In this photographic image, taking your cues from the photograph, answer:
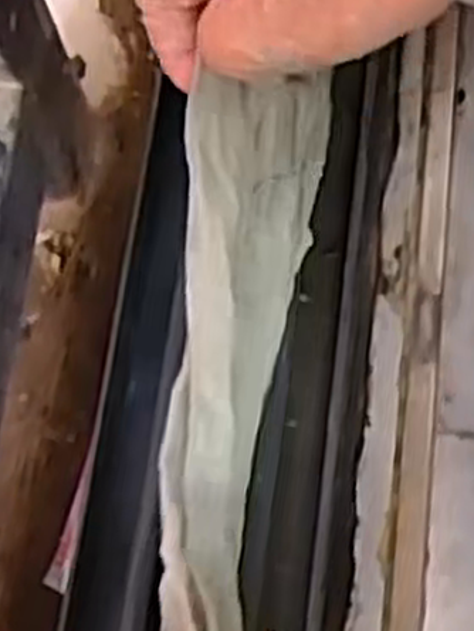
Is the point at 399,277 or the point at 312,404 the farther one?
the point at 399,277

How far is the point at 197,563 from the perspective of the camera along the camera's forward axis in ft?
0.947

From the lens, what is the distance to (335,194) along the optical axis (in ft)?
1.279

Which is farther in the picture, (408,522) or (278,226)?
(408,522)

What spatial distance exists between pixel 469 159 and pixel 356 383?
0.214 meters

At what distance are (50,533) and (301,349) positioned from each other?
0.349 feet

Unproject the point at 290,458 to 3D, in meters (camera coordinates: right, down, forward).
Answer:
(0.017, 0.046, 0.350)

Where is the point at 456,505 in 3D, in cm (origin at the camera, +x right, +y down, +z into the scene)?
(10.4, 9.0, 51.4)

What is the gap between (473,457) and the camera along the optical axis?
0.524 meters

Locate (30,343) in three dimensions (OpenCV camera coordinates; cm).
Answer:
(-7.9, 1.1, 42.9)

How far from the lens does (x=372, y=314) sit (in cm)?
41.7

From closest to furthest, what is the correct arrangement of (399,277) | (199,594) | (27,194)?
(199,594), (27,194), (399,277)

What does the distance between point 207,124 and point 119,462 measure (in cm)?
11.8

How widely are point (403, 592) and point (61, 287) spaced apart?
0.556 ft

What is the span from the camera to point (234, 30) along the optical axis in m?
0.287

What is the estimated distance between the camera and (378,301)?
420 millimetres

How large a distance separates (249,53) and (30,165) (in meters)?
0.115

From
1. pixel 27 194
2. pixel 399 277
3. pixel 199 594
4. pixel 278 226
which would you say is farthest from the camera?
pixel 399 277

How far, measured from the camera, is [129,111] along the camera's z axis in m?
0.443

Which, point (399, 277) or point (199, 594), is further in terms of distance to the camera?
point (399, 277)

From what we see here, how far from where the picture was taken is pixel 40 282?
442 millimetres

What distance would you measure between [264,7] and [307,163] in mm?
74

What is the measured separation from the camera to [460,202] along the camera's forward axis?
570 mm
